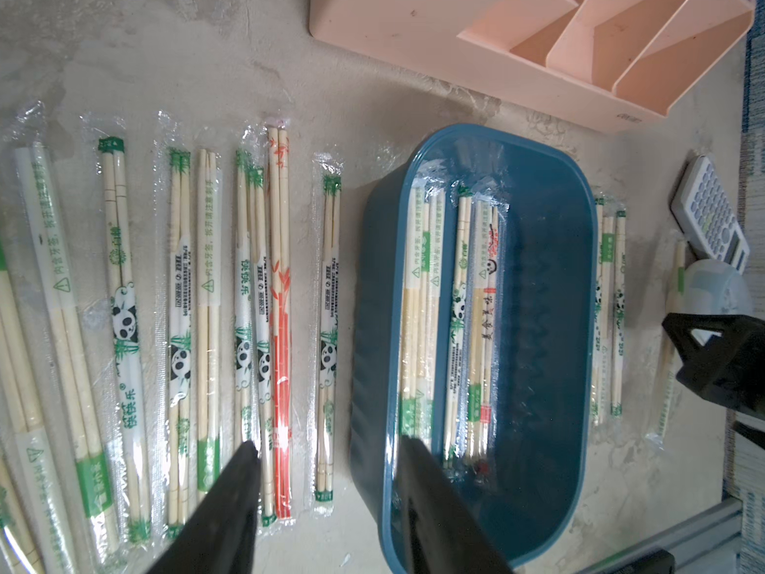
What's the camera depth reading for the peach organizer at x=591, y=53? (Unit: centimeters) Round it. Leave out the unit. -> 27
In the wrist camera image, what side-to-side and up-down translation aligns the tool tip with the peach organizer? (Unit: centimeters) Round it. Leave out the unit. Count right and up as positive. -> +21, +12
What is the projected distance from the fingertips to the dark teal storage box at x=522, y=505 along the approach direction? (Unit: centimeters) Round it. Leave out the unit. -> 8
